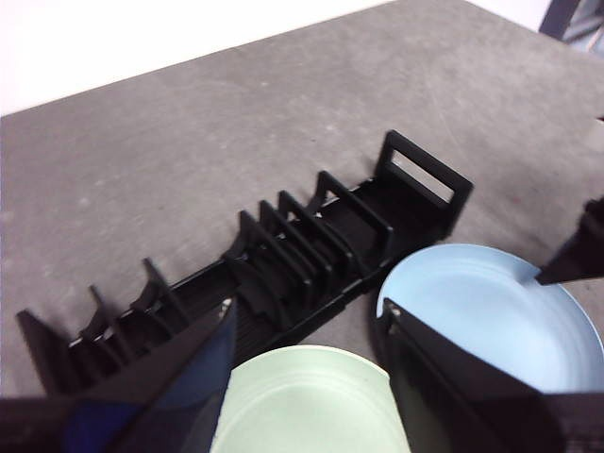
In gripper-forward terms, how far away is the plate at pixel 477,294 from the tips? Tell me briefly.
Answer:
Something like 27.3 cm.
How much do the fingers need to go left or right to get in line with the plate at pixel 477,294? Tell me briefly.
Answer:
17.2 cm to the right, approximately.
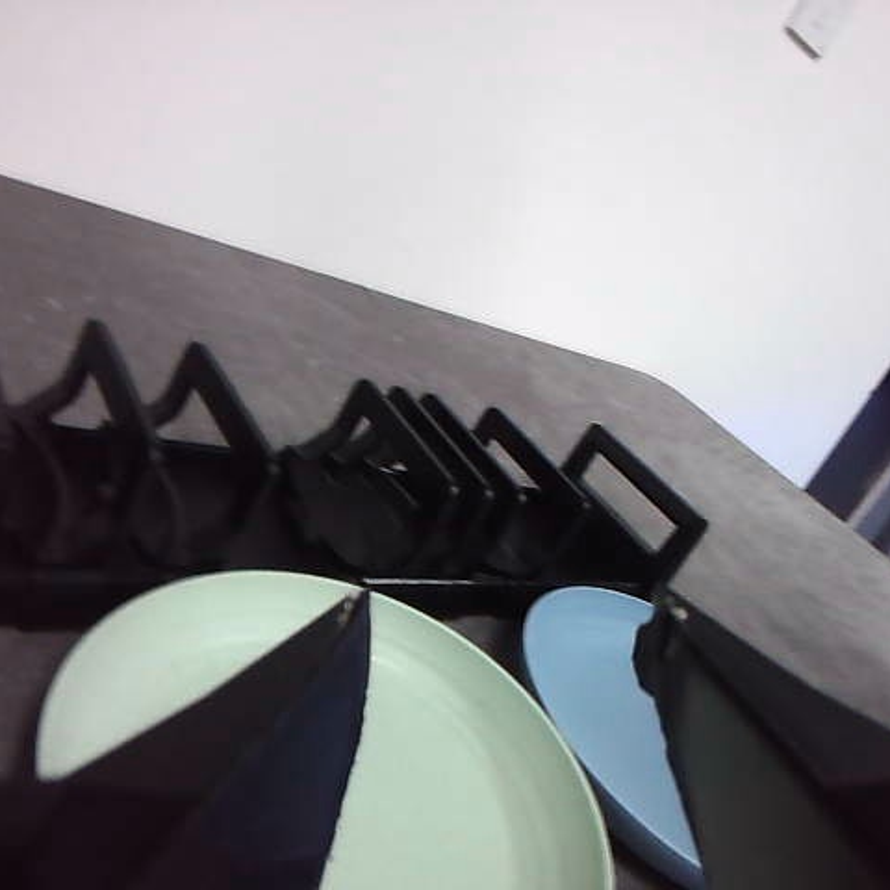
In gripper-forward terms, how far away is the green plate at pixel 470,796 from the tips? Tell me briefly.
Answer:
Something like 15.0 cm.
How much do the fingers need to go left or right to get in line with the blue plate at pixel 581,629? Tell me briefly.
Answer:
4.0 cm to the right, approximately.
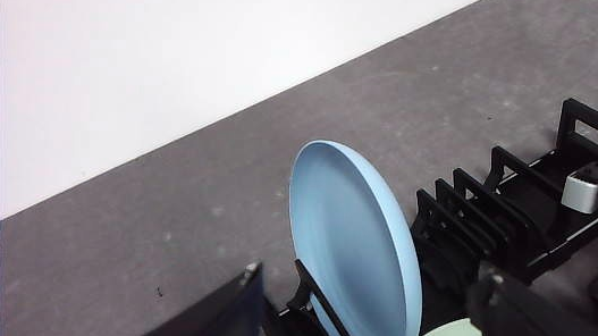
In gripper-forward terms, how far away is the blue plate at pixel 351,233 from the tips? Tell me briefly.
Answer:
Something like 29.7 cm.
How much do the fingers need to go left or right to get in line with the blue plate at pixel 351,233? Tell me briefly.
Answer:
1.7 cm to the left, approximately.
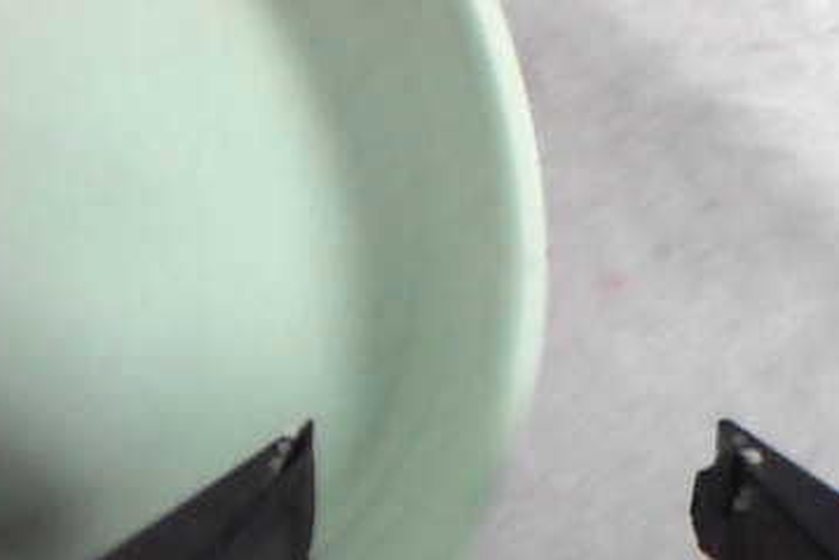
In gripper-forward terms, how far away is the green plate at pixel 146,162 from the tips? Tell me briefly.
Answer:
Something like 8.8 cm.
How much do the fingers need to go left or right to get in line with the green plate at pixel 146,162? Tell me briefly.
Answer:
7.3 cm to the left, approximately.
